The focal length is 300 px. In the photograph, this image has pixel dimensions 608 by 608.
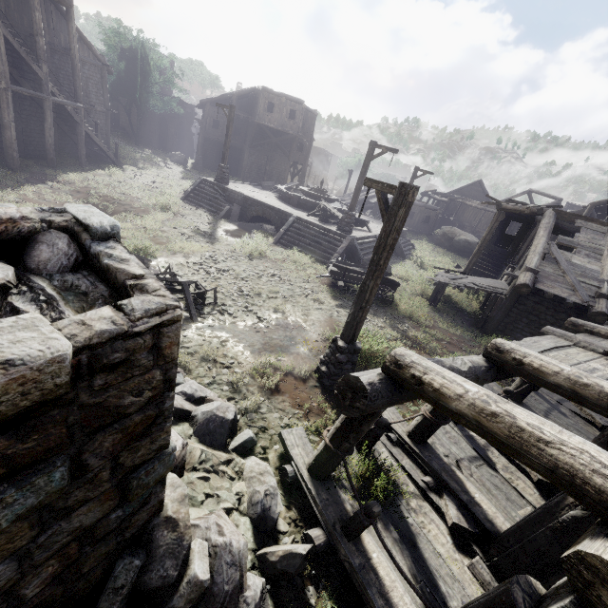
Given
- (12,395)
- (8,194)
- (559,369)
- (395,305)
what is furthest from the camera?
(8,194)

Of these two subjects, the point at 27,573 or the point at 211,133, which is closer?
the point at 27,573

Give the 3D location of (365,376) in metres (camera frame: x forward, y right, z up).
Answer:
(3.71, 0.75, -0.89)

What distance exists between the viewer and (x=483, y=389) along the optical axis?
2.99 m

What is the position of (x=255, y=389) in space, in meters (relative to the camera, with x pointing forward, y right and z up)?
(6.70, -1.08, -1.89)

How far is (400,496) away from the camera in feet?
16.8

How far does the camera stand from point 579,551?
204cm

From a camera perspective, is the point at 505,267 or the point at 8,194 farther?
the point at 505,267

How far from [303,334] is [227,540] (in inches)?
244

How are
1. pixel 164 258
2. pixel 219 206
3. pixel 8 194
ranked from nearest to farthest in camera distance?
pixel 164 258, pixel 8 194, pixel 219 206

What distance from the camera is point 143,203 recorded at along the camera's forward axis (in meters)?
16.8

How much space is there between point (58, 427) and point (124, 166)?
95.5 feet

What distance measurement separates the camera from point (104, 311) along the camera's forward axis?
181 centimetres

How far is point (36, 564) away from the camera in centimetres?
204

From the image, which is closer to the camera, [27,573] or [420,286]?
[27,573]

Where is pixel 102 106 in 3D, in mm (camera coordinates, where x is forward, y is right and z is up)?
(23578, -15657, 15289)

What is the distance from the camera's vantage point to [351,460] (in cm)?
539

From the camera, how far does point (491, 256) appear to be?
20.7 metres

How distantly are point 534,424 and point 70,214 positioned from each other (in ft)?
13.4

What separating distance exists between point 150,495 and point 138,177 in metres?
25.8

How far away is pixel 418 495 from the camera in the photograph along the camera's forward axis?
5266mm

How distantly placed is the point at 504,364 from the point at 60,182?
22.5 metres

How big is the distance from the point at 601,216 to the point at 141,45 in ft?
157
